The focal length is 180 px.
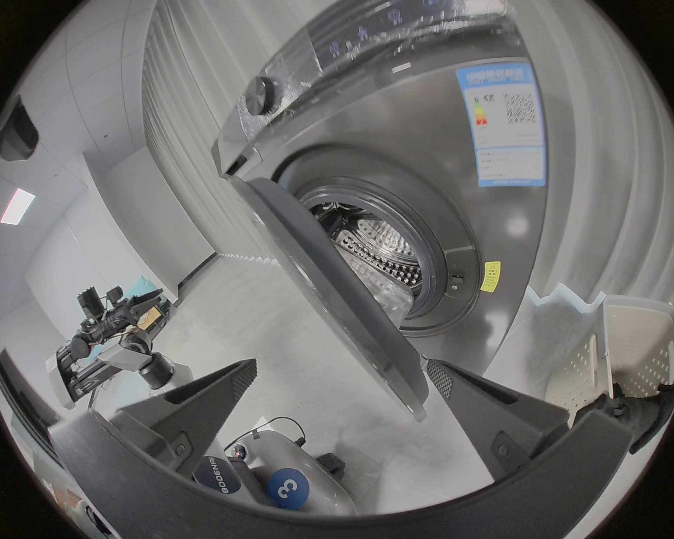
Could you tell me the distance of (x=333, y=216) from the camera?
2.024 ft

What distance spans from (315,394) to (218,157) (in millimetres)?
852

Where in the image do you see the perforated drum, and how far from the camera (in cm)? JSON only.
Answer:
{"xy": [379, 252], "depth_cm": 62.4}

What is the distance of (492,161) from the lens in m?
0.12

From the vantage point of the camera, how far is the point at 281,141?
0.759ft

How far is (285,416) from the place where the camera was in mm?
603

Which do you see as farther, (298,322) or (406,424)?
(298,322)

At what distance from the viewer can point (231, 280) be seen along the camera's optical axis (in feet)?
6.60

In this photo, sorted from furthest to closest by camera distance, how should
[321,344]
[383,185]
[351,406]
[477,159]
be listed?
[321,344]
[351,406]
[383,185]
[477,159]

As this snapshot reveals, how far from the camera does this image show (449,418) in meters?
0.40

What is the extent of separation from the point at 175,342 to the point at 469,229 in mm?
2399

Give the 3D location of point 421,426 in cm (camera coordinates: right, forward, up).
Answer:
(25.6, 41.9, -48.3)

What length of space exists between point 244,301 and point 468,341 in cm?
158.6

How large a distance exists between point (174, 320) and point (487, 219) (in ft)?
9.99

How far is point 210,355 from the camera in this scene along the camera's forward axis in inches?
42.55

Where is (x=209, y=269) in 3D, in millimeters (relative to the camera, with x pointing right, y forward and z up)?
(-2352, 2948, -13)

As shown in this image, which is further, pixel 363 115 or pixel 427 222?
pixel 427 222

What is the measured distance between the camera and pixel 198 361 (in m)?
1.08
